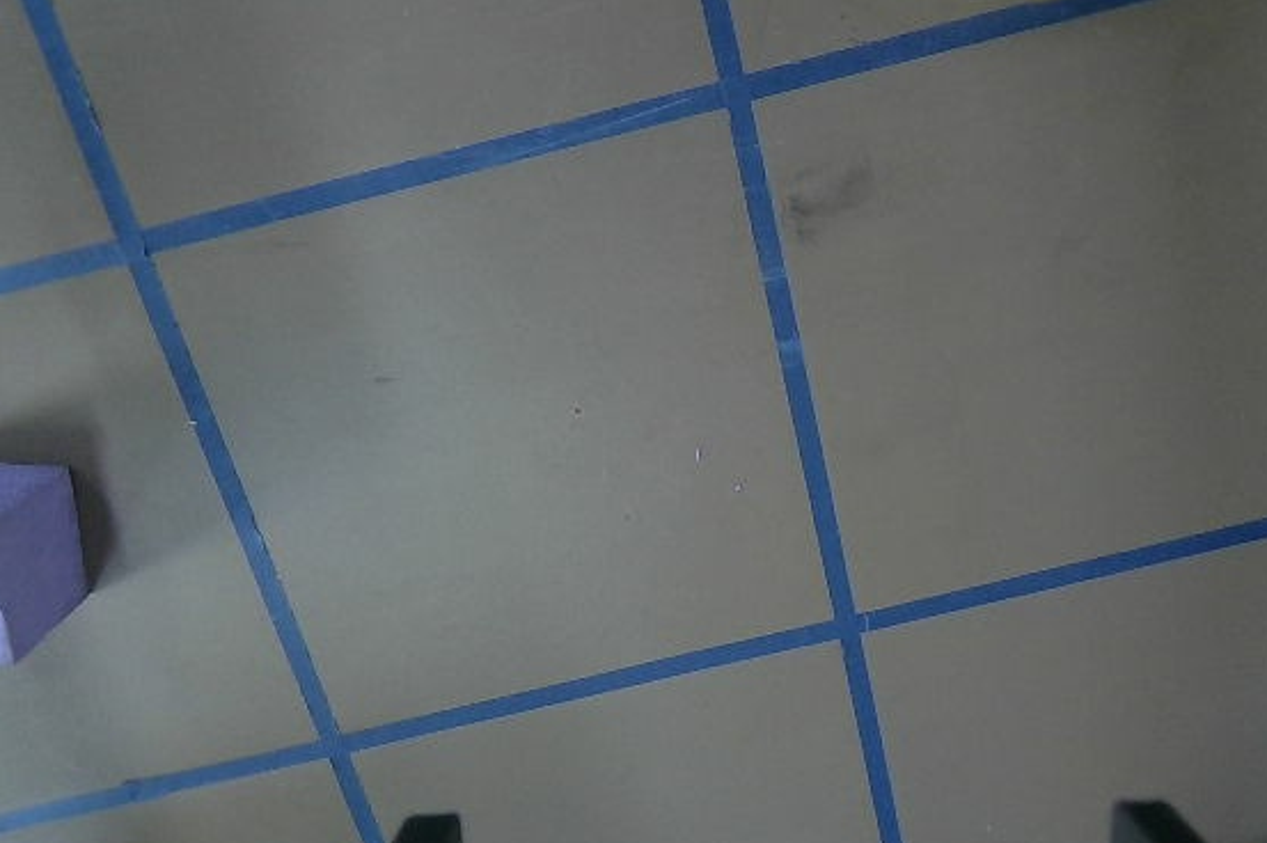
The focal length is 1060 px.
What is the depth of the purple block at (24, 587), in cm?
43.4
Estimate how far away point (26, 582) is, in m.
0.418
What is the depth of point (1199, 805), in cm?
53.2
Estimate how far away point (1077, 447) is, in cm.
46.6
